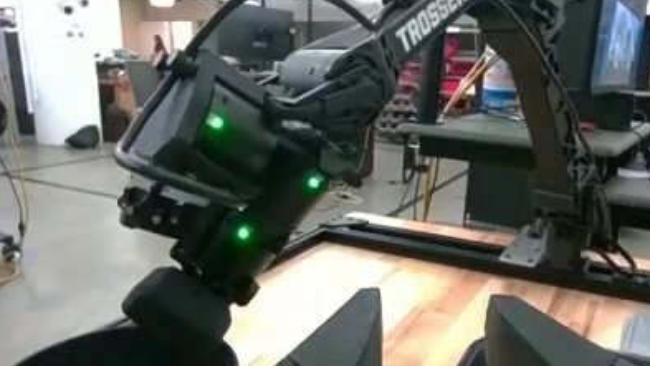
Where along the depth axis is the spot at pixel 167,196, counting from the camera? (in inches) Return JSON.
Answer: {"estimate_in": 14.8}
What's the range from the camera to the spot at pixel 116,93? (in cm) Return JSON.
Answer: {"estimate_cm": 606.7}
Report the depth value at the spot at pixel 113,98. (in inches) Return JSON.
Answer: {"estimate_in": 241.1}
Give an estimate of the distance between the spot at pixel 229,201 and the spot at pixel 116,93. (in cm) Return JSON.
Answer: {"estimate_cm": 617.7}
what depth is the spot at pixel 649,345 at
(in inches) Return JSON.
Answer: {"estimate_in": 20.0}
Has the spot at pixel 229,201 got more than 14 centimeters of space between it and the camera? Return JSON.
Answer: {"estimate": true}
